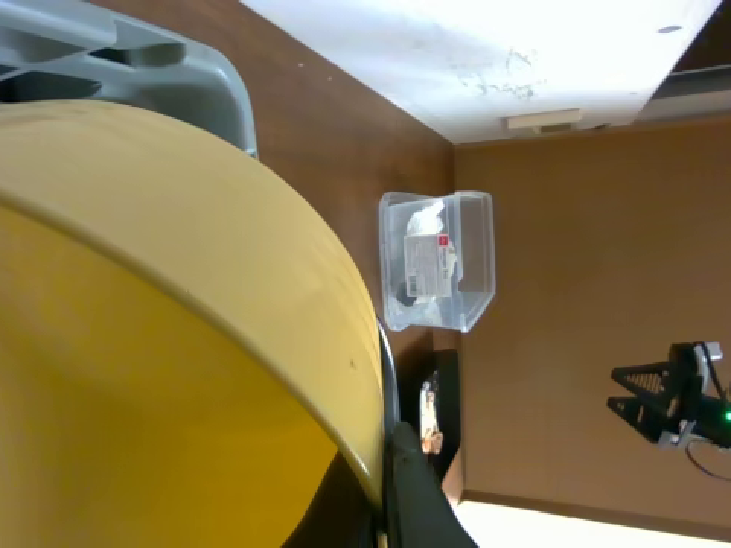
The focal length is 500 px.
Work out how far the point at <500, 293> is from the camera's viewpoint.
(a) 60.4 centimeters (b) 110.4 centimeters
b
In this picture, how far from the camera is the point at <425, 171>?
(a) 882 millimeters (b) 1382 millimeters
a
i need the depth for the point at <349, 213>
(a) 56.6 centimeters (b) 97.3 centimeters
a
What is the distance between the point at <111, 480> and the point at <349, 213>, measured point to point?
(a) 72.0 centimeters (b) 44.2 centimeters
b
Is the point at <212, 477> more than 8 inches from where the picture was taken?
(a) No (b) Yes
a
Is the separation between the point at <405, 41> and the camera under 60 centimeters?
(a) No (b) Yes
b
